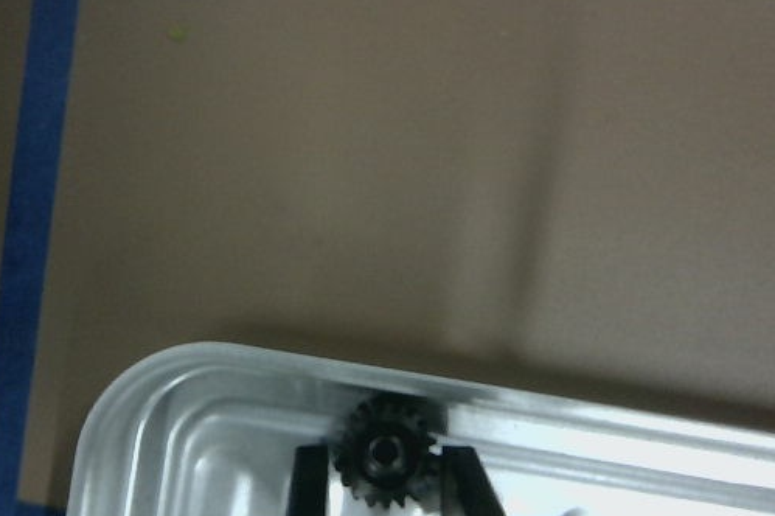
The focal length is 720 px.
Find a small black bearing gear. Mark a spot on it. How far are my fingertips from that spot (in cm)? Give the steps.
Where the fingertips would meet: at (383, 491), depth ≈ 16.0 cm
Small black bearing gear: at (384, 460), depth ≈ 14.7 cm
Forward = object depth - fingertip depth = 14.7 - 16.0 = -1.3 cm
Right of the fingertips ≈ -0.1 cm
Down from the fingertips ≈ -1.1 cm
Distance = √(forward² + right² + down²) = √((-1.3)² + (-0.1)² + (-1.1)²) = 1.7 cm
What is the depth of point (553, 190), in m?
0.16
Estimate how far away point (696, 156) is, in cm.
15.5
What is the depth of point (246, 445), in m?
0.16
